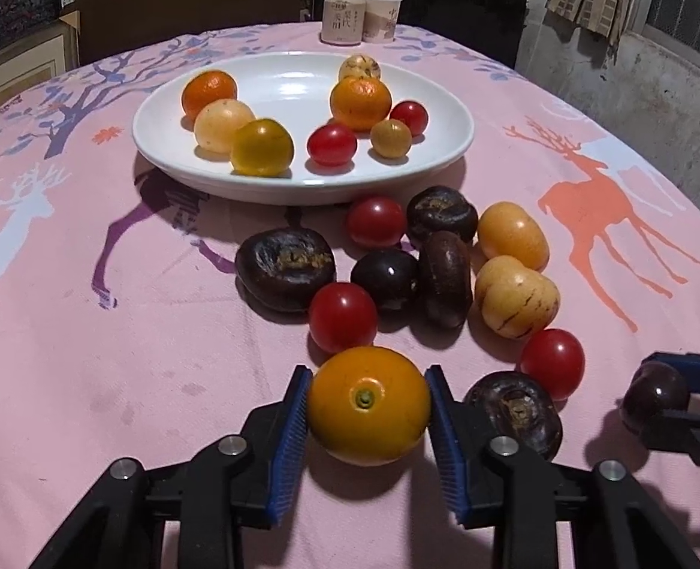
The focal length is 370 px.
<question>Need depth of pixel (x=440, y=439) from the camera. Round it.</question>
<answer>about 9 cm</answer>
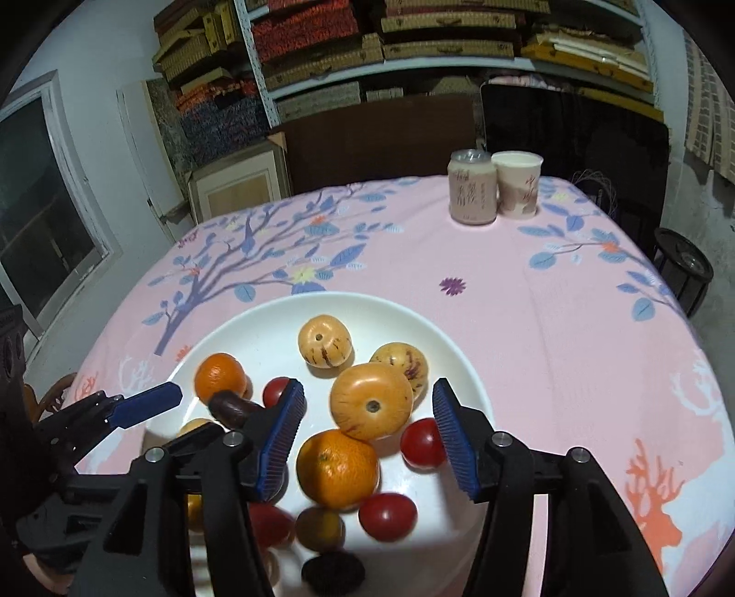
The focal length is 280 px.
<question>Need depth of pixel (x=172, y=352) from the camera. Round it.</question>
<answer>about 28 cm</answer>
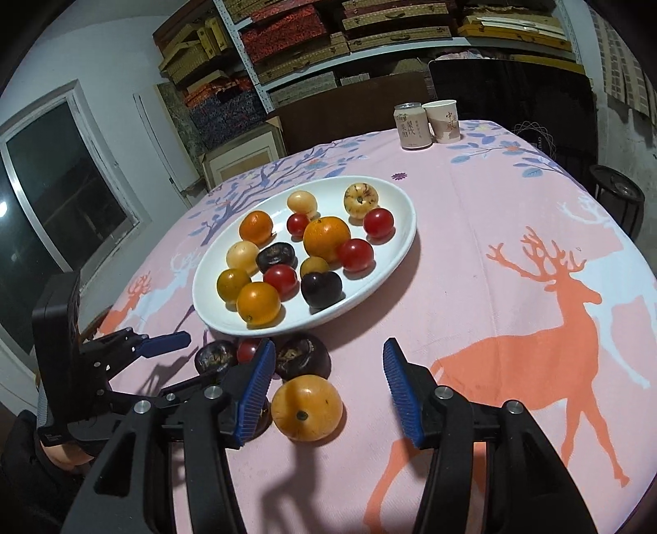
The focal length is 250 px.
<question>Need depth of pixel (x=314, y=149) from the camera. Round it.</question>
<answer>about 62 cm</answer>
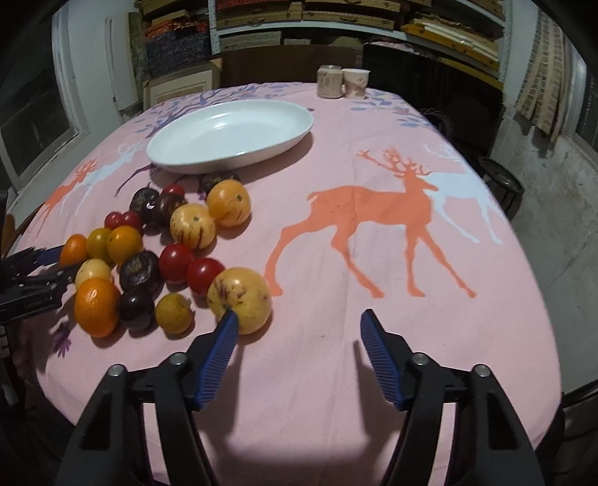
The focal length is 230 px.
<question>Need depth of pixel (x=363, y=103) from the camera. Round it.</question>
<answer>about 47 cm</answer>
